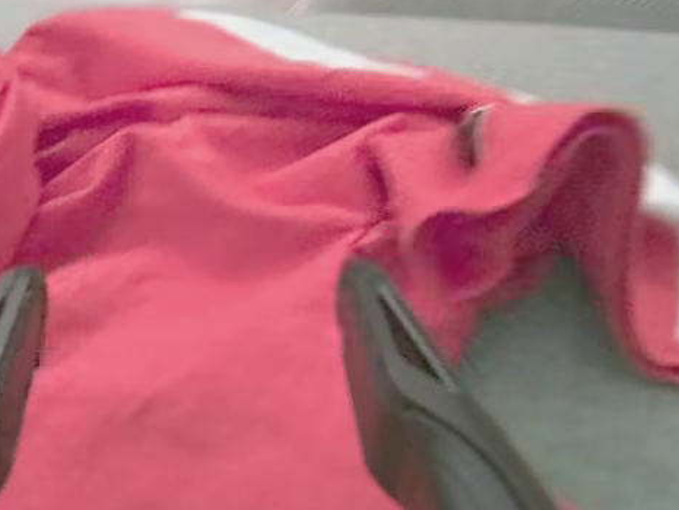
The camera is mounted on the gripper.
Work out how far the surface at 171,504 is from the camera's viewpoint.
Approximately 158 mm.
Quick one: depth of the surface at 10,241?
It's 192 mm away.
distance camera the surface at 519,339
Roughly 208 mm from the viewpoint.
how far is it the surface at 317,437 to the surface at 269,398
About 14 mm, straight-line.
